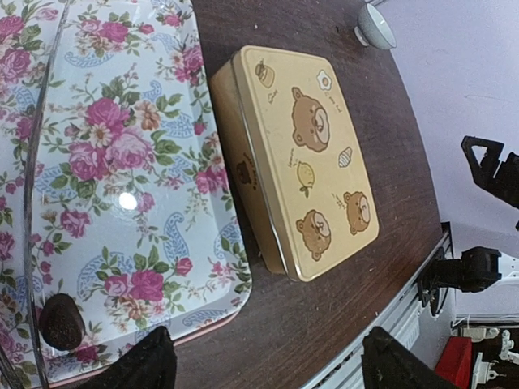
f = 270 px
Q1. Suppose the left side of the image were blacked out. Would the part of the floral tray near (135, 237) be hidden?
A1. yes

Q2. Which way should the floral tray near (135, 237) slide to get farther from the centre of the photo, left or right?
A2. left

